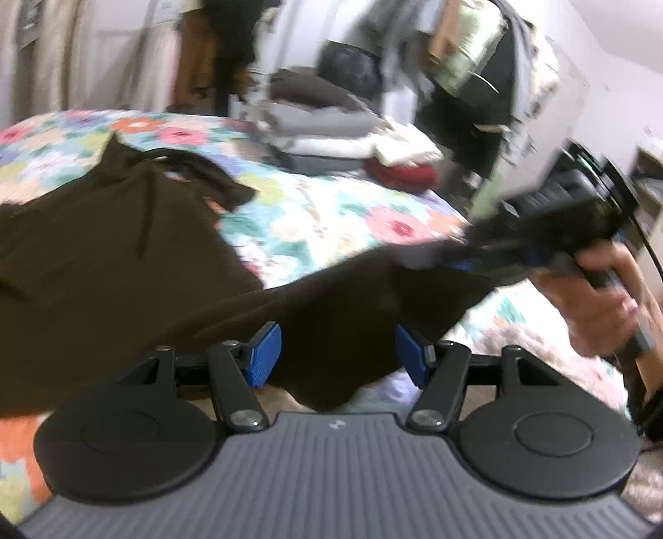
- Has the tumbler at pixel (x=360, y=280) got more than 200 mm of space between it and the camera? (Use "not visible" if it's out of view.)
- not visible
